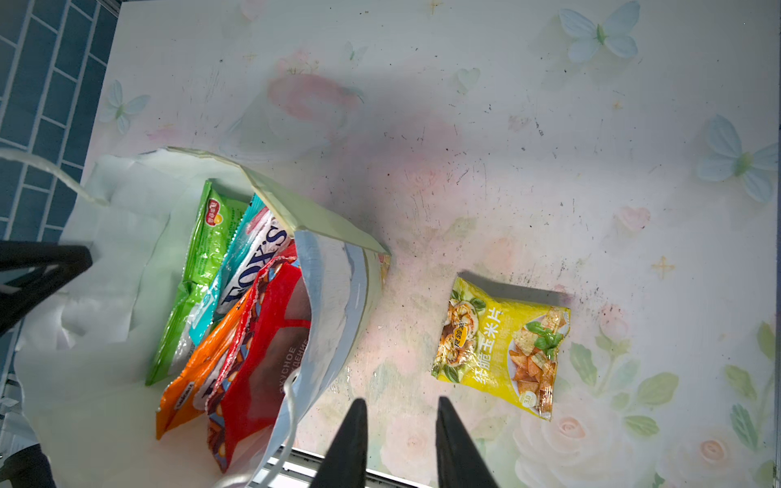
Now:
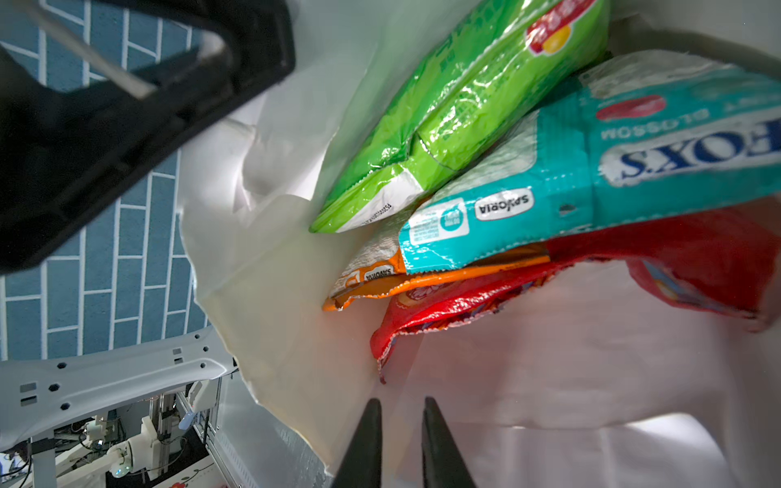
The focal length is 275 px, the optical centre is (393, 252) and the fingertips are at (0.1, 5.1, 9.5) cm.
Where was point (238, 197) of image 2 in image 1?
[59, 337]
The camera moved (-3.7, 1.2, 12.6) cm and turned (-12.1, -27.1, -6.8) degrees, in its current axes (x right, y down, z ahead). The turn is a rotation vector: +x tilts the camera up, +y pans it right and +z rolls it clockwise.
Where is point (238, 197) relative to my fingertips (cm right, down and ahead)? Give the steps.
Match in image 1: (59, 337)
Lens distortion: small, but non-square pixels can throw off triangulation
Depth ≈ 10.5 cm
Right of the camera = (x - centre x) × depth / focal length = (238 - 393) × 10.5 / 275 = -5.9 cm
Down from the camera = (y - centre y) × depth / focal length = (197 - 252) × 10.5 / 275 = -2.1 cm
From the fingertips = (right, down, depth) - fingertips = (-5.9, -2.1, 10.5) - (0.1, 5.1, 9.5) = (-6.0, -7.2, 1.0) cm
Would closing now pinch that exact spot? no
